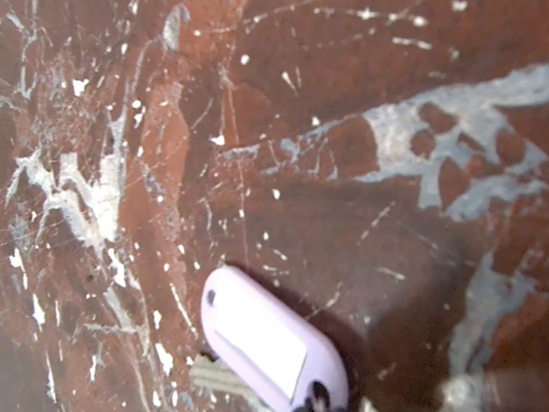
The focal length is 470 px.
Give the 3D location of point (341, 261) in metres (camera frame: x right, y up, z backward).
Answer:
(0.015, -0.011, -0.104)

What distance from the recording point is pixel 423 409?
0.097 m

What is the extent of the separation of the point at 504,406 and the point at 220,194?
7.8cm

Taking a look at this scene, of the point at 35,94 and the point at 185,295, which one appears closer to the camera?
the point at 185,295

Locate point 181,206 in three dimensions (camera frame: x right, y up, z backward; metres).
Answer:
(-0.026, 0.001, -0.136)

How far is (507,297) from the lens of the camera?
8.2 centimetres

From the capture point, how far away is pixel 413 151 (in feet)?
0.290

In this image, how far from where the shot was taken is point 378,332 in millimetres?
101

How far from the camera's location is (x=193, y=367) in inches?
5.61

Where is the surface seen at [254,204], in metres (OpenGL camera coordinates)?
(-0.004, 0.001, -0.118)

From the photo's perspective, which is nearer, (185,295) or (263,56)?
(263,56)

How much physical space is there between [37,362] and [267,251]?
0.146m

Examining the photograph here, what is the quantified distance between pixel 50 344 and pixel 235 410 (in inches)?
4.11

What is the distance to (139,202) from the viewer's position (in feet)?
0.490

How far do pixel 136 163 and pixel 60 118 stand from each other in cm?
4.6

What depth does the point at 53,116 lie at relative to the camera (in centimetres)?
17.6

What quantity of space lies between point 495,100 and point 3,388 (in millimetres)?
254

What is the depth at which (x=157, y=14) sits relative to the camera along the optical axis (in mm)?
130

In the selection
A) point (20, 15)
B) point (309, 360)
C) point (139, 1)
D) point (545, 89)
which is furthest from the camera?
point (20, 15)

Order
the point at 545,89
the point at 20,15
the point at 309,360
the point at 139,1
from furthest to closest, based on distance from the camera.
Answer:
the point at 20,15 > the point at 139,1 > the point at 309,360 > the point at 545,89

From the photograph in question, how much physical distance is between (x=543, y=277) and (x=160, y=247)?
4.12 inches

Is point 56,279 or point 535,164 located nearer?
point 535,164

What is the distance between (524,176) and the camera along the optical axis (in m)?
0.076
